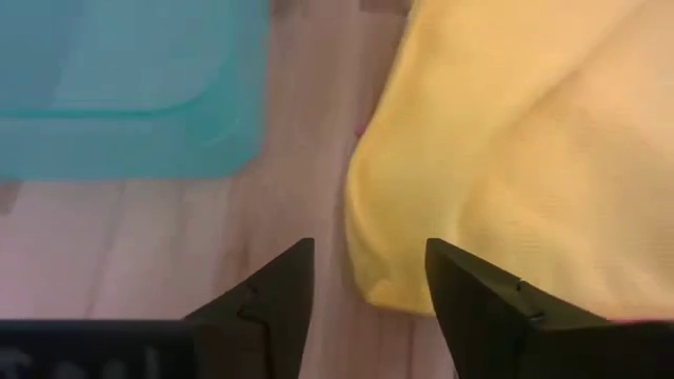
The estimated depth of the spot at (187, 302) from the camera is 13 cm.
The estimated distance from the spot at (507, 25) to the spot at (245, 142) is 12 cm.
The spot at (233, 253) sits 13 cm from the camera.
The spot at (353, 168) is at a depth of 13 cm.
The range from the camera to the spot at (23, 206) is 14 cm.
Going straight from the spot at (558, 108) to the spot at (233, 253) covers 14 cm.
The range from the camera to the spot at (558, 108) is 13 cm.
